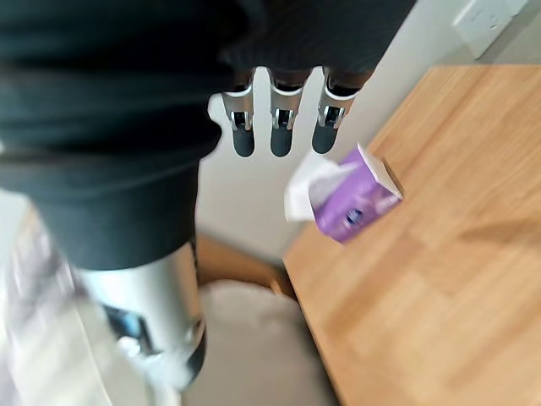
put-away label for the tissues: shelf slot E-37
1. How far from the camera would you say pixel x=133, y=266 is?
3.8 inches
2. Can you measure pixel x=341, y=309 to the purple tissue box at x=350, y=199?
7.7 inches
3. Is the distance from the camera to pixel x=180, y=181 greater than the distance to pixel x=246, y=133? (yes/no)
no
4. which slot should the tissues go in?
slot E-37
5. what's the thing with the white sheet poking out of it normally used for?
wiping noses or small spills
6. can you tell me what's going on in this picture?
a black and silver robot hand is hovering near a purple pack of tissues at the edge of a light wooden table, with a pale wall behind.
7. I'm trying to figure out if pixel x=84, y=258 or the purple tissue box at x=350, y=199 is closer to the camera. Which?
pixel x=84, y=258
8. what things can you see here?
robot hand, purple tissue pack, wooden table, wall socket
